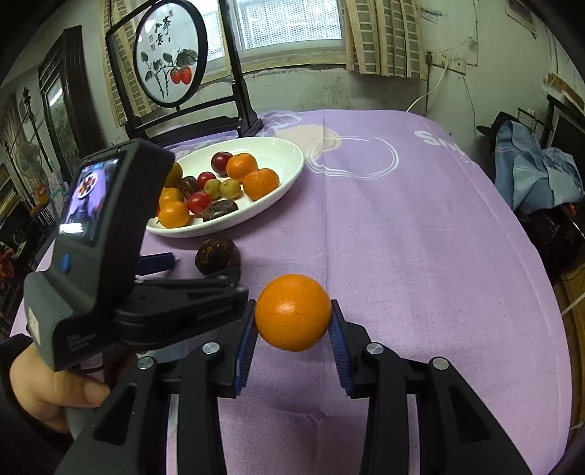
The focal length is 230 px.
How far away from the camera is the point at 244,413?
0.401 ft

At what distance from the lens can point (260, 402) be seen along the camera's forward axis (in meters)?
0.13

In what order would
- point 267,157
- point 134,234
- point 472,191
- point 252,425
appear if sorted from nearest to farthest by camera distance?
1. point 134,234
2. point 252,425
3. point 472,191
4. point 267,157

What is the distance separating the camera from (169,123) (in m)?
1.01

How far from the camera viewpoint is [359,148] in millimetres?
329

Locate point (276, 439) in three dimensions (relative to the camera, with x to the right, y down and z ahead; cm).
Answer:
(-1.2, 12.5, 10.8)

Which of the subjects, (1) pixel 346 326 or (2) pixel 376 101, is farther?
(2) pixel 376 101

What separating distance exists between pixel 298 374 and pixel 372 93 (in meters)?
1.10

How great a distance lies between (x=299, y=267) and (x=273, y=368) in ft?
0.30

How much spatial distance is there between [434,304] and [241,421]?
0.17 m

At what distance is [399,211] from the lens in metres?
0.23

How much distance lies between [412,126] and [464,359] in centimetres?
45.1

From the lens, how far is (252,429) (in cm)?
11.3

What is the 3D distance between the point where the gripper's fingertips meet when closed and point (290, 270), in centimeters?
7.5

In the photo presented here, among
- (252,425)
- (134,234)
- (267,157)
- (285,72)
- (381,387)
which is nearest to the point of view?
(381,387)

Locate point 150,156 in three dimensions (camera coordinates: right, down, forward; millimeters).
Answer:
(-67, -43, 83)

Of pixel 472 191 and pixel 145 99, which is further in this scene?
pixel 145 99

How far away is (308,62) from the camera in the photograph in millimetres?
742

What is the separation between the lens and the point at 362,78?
76.1cm

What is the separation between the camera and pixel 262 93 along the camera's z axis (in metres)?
0.89

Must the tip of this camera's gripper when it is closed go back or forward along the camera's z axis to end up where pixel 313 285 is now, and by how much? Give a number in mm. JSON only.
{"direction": "back", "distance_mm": 25}

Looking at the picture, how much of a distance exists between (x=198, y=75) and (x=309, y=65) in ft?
2.27

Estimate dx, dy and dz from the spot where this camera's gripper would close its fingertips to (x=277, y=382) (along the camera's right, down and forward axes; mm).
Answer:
(-13, 57, 8)

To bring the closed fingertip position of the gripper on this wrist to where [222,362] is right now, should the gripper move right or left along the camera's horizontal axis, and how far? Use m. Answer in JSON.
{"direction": "left", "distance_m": 0.027}

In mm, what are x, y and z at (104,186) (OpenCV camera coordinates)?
(-84, -28, 71)

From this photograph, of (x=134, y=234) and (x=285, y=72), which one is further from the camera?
(x=285, y=72)

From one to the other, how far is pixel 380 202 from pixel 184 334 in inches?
9.11
